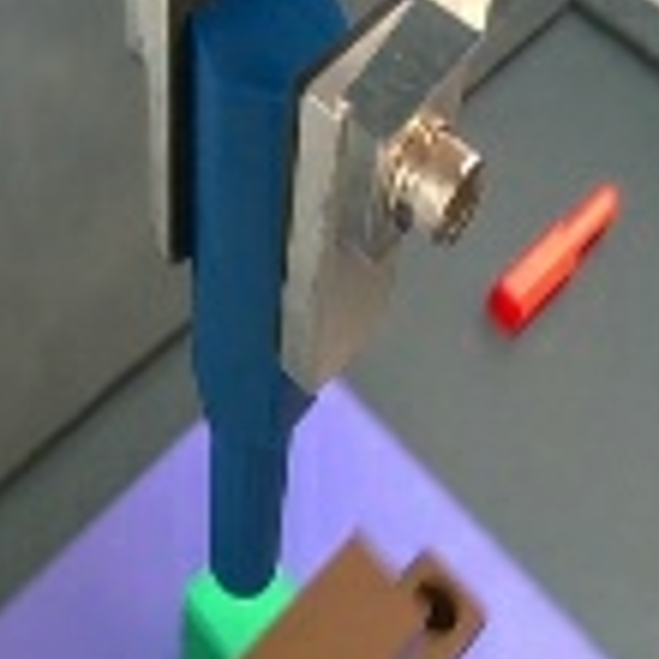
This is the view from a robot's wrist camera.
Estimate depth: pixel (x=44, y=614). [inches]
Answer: 13.8 in
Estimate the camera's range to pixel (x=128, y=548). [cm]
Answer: 37.0 cm
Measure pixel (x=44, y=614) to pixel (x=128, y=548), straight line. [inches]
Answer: 1.6 in
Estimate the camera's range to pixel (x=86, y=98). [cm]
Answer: 46.3 cm
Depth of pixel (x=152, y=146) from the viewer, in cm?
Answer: 14.7 cm
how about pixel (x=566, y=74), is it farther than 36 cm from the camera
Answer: Yep
